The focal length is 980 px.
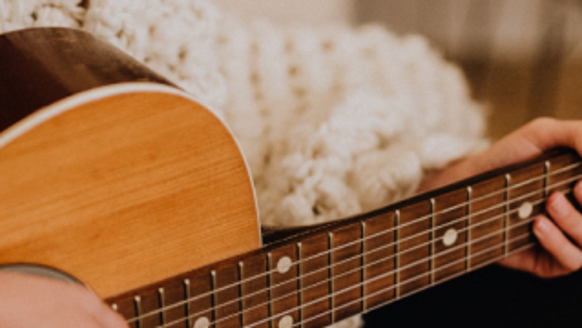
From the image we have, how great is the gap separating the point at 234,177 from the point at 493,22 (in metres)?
2.15

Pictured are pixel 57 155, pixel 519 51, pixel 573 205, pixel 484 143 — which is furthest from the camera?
pixel 519 51

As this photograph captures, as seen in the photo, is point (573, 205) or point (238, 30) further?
point (238, 30)

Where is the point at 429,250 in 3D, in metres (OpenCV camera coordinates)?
(0.11, 0.07, 0.79)

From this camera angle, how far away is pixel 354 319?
89 cm

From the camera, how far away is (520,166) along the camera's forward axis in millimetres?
816

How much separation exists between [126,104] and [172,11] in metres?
0.26

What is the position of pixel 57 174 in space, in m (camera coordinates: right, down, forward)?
(-0.15, 0.01, 0.61)

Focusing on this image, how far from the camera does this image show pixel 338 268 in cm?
74

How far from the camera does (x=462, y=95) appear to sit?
1.20 metres

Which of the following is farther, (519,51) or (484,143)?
(519,51)

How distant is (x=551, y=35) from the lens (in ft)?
8.76

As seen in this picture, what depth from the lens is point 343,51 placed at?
45.9 inches

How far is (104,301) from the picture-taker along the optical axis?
0.64m

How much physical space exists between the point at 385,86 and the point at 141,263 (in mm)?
542

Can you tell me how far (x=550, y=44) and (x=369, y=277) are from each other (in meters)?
2.03

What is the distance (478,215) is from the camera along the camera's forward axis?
0.80 metres

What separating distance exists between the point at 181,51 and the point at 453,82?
0.43 m

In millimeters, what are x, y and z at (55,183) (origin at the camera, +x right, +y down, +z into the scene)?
(-150, 12, 611)

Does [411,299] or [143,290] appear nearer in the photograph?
[143,290]

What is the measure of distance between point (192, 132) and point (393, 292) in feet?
0.73

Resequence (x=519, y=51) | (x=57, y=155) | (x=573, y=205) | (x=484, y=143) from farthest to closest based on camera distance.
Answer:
(x=519, y=51)
(x=484, y=143)
(x=573, y=205)
(x=57, y=155)

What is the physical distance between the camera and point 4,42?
68 centimetres
